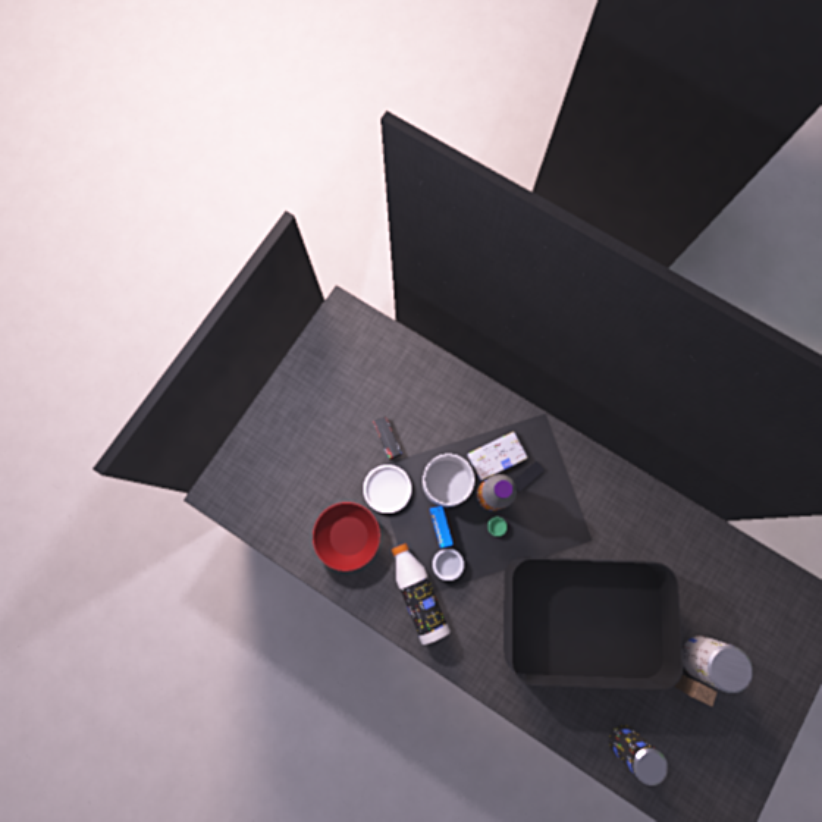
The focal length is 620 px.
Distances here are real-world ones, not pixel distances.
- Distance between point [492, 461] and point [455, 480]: 3.1 inches
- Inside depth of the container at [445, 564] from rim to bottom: 0.8 inches
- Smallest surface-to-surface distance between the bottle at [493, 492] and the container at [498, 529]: 0.5 inches
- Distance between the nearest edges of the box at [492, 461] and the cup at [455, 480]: 0.6 inches
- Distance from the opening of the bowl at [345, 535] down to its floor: 1.9 inches
